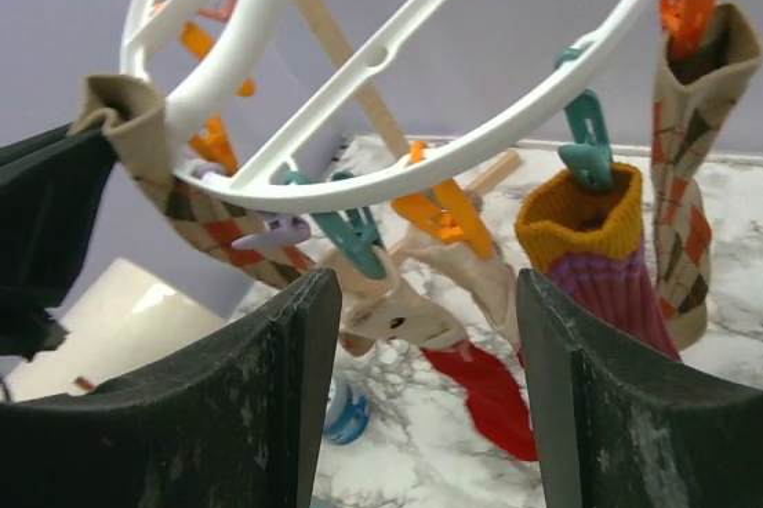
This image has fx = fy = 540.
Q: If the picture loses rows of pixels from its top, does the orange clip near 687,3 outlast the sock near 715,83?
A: no
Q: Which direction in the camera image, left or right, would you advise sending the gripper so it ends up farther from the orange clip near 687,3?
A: left
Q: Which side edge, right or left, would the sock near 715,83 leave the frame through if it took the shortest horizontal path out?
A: right
